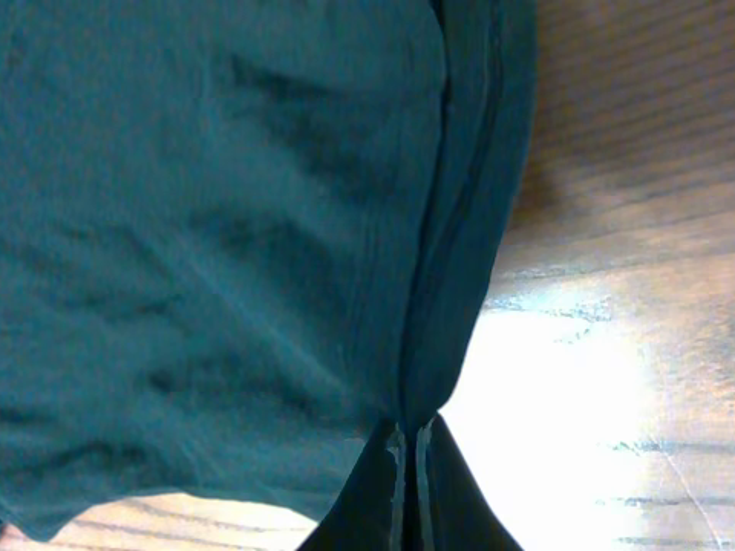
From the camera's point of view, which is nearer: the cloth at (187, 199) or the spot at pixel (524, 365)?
The spot at pixel (524, 365)
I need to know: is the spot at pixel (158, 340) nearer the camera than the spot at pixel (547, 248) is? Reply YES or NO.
NO
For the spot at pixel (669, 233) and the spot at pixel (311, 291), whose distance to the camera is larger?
The spot at pixel (311, 291)
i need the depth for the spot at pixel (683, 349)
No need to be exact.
About 16 cm
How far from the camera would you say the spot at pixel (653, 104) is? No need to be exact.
About 15 cm
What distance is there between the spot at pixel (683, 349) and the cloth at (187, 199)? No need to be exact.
About 21 cm
